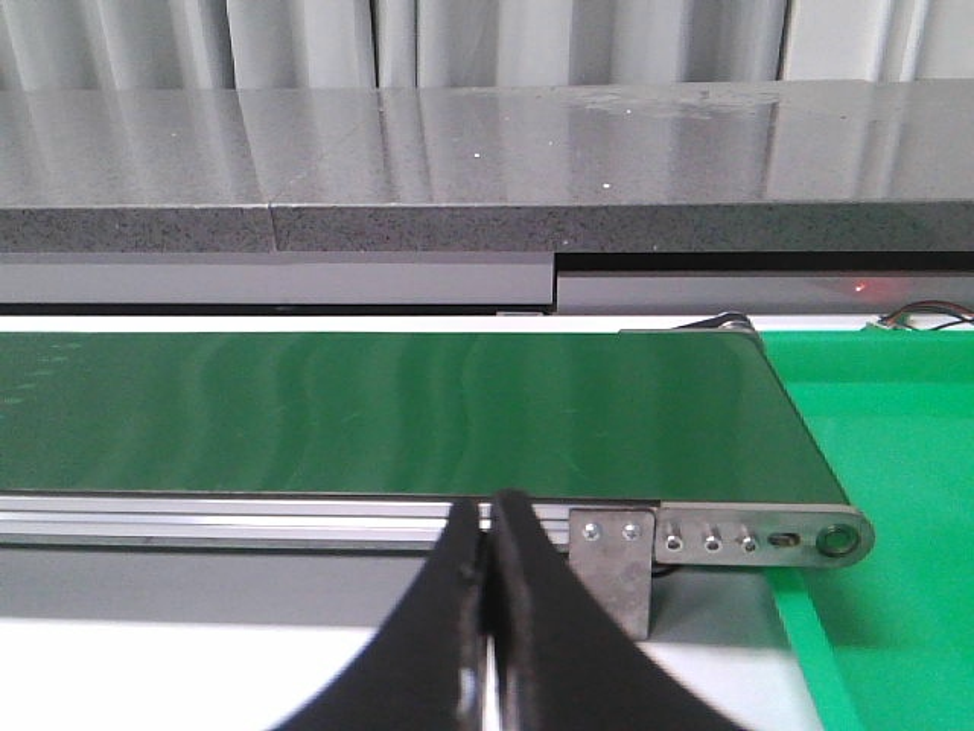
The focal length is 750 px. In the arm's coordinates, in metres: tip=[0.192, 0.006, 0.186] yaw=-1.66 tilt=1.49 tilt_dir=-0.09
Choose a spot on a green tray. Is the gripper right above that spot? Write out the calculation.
Green tray: at (891, 504)
Spot straight below the gripper: below the image
Offset right in the image: about 0.204 m
Offset up in the image: about 0.226 m
Image right, in the arm's axes = (cos(yaw), sin(yaw)) = (cos(-1.66), sin(-1.66)) = (-0.089, -0.996)
Image up, in the arm's axes = (-sin(yaw), cos(yaw)) = (0.996, -0.089)
Move = offset right * image right + offset up * image up = 0.204 * (-0.089, -0.996) + 0.226 * (0.996, -0.089) = (0.207, -0.223) m
Target = tip + move = (0.192, 0.006) + (0.207, -0.223) = (0.399, -0.217) m
Length of the move = sqrt(0.207^2 + (-0.223)^2) = 0.304 m
Lined up (within 0.02 m)? 0.304 >= 0.02, so no
